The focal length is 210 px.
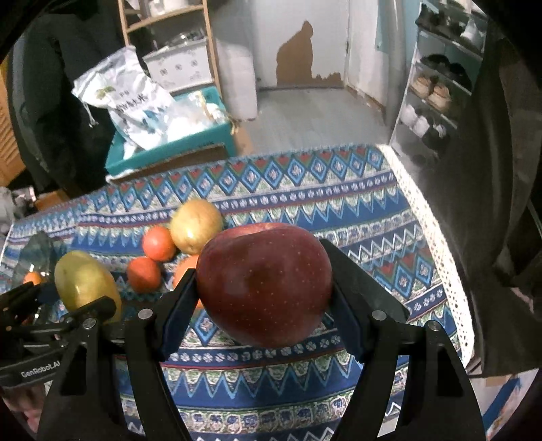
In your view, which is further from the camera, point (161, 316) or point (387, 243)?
point (387, 243)

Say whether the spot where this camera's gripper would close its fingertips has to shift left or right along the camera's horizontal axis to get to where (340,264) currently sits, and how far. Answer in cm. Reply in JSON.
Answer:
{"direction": "right", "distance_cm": 9.4}

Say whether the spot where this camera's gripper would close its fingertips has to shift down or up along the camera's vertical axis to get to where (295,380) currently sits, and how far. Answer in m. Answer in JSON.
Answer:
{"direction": "down", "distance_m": 0.132}

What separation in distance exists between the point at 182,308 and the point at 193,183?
10.32 inches

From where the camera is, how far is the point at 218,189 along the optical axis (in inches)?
12.31

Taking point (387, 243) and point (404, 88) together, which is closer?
point (387, 243)

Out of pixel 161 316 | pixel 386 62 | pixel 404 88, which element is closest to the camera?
pixel 161 316

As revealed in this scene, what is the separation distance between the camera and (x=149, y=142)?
0.480 metres

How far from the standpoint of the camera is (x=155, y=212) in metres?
0.305

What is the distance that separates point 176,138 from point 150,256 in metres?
0.352

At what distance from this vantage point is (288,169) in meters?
0.319

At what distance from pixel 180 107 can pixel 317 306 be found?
537mm

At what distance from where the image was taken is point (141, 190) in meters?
0.319

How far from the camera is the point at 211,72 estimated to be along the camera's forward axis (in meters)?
0.567

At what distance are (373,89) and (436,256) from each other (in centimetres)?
151.3

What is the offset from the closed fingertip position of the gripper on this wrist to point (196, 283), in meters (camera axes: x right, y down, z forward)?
(-0.036, -0.002, -0.025)

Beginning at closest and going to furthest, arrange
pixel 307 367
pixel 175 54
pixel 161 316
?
pixel 161 316 < pixel 307 367 < pixel 175 54

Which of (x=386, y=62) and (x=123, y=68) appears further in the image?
(x=386, y=62)

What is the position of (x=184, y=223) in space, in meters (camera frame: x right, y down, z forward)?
(-0.089, 0.004, 0.229)

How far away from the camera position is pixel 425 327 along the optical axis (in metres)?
0.061

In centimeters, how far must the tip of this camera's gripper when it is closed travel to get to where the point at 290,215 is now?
17.6

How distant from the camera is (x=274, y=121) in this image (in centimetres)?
110.3

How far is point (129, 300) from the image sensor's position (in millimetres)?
230

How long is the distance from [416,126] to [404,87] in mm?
399

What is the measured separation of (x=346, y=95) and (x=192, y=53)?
1.279m

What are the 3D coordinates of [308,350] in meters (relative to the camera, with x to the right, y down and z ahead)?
(0.051, 0.143, 0.192)

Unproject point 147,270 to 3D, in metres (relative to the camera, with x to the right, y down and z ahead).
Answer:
(-0.138, 0.062, 0.219)
